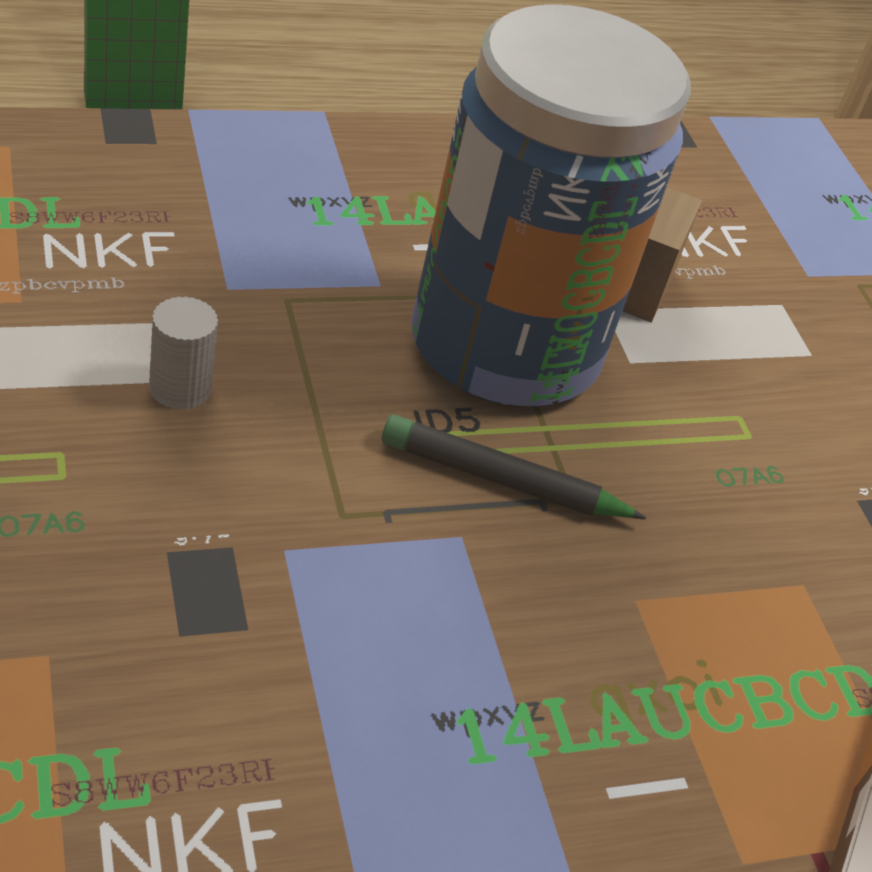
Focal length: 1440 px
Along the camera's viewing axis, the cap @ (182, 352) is 468 millimetres out.
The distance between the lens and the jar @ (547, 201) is 447 millimetres.
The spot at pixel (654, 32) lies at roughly 2102 millimetres from the camera.
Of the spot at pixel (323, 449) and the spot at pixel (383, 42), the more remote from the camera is the spot at pixel (383, 42).
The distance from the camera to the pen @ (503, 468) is 482 millimetres.
